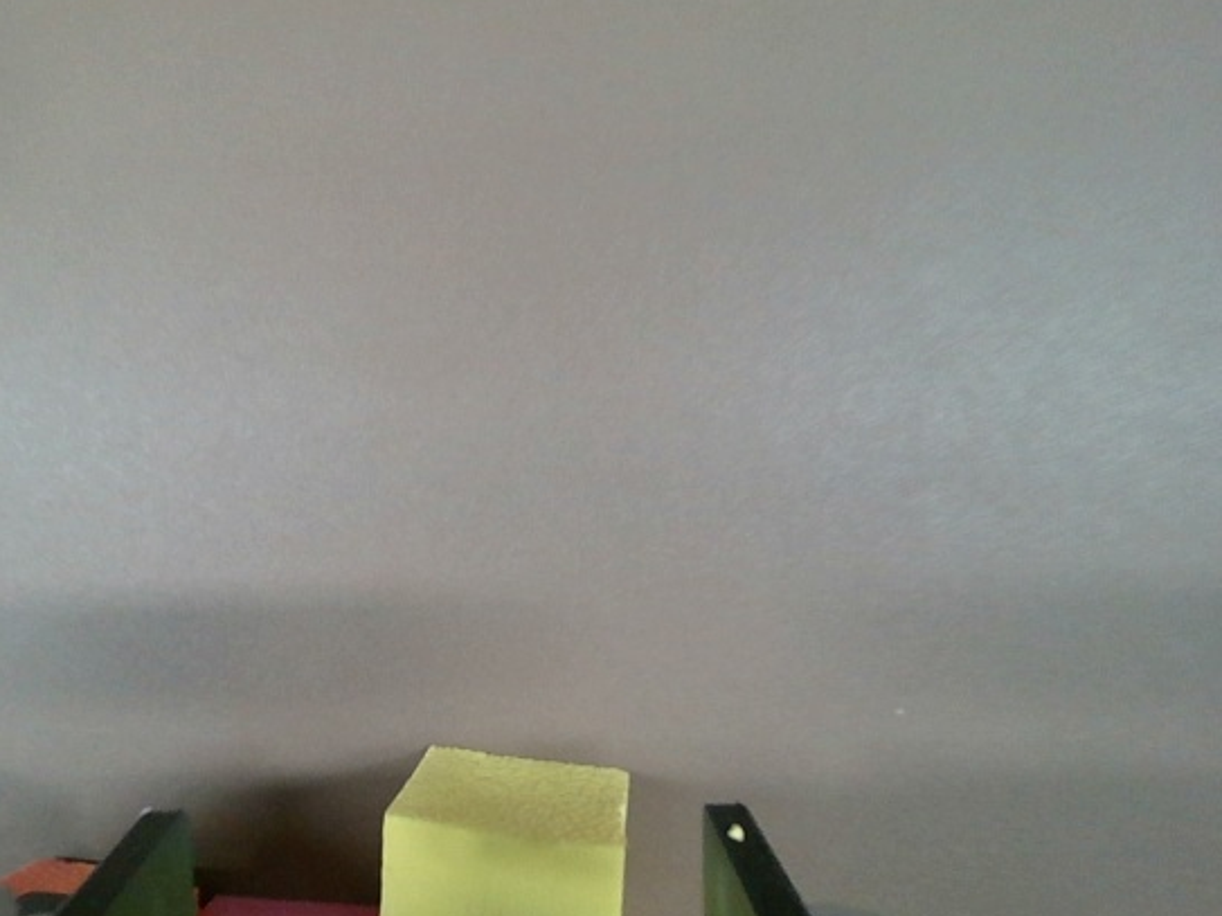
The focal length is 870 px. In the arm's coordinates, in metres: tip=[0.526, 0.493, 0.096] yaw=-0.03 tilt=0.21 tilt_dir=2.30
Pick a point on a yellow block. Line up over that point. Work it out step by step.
Yellow block: at (505, 892)
Spot straight below the gripper: (514, 712)
Error right in the image ≈ 0.005 m
Error up in the image ≈ -0.028 m
Image right, in the arm's axes = (cos(yaw), sin(yaw)) = (cos(-0.03), sin(-0.03)) = (1.000, -0.030)
Image up, in the arm's axes = (-sin(yaw), cos(yaw)) = (0.030, 1.000)
Move = error right × image right + error up × image up = 0.005 × (1.000, -0.030) + (-0.028) × (0.030, 1.000) = (0.004, -0.028) m
Target = tip + move = (0.526, 0.493) + (0.004, -0.028) = (0.530, 0.465) m
Length of the move = √(0.004² + (-0.028)²) = 0.028 m
Lined up before the move (within 0.02 m)? 0.028 ≥ 0.02, so no
